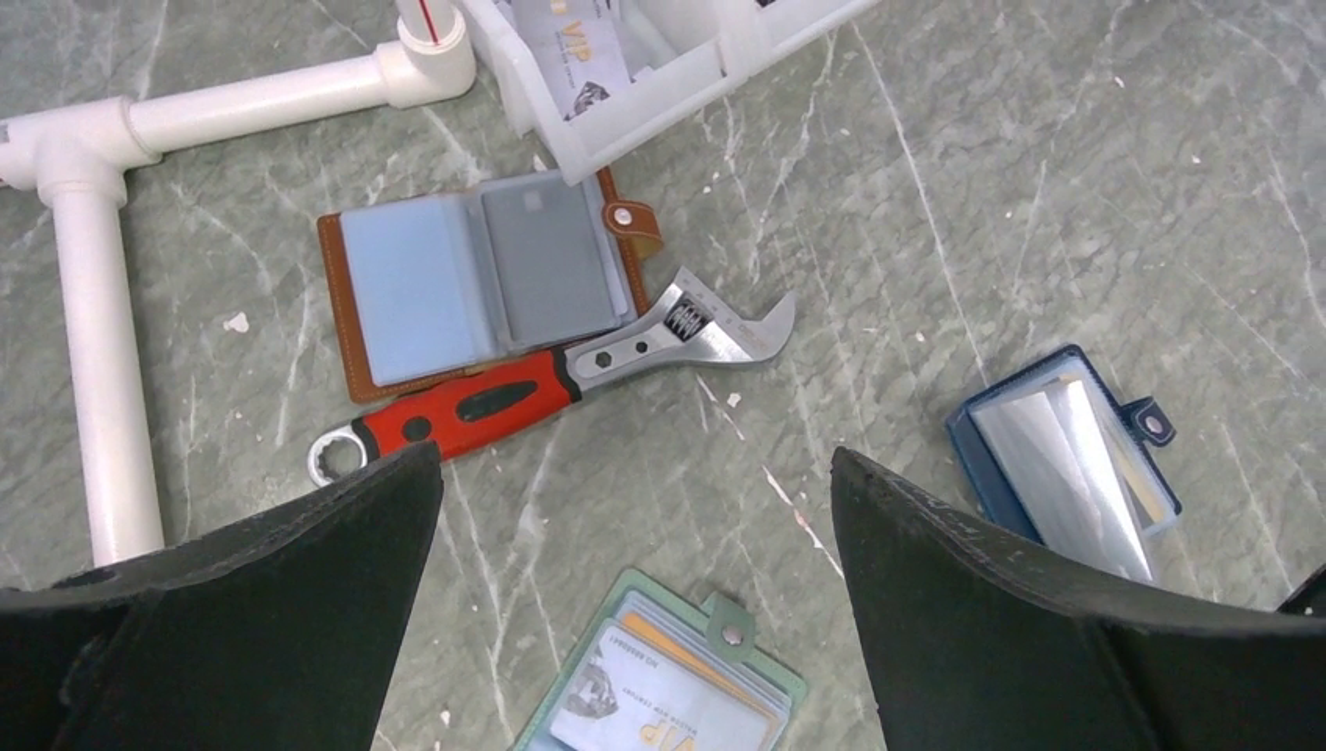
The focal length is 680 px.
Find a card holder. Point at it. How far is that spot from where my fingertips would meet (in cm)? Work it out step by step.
Where the fingertips would meet: at (633, 459), depth ≈ 14.9 cm
Card holder: at (485, 274), depth ≈ 35.0 cm
Ahead = object depth − fingertip depth = 35.0 − 14.9 = 20.1 cm
Right of the fingertips ≈ -8.5 cm
Down from the fingertips ≈ -7.2 cm
Straight-line distance = √(ahead² + right² + down²) = √(20.1² + (-8.5)² + (-7.2)²) = 23.0 cm
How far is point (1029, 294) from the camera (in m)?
0.384
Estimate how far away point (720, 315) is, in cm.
34.9
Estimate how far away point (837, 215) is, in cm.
38.6
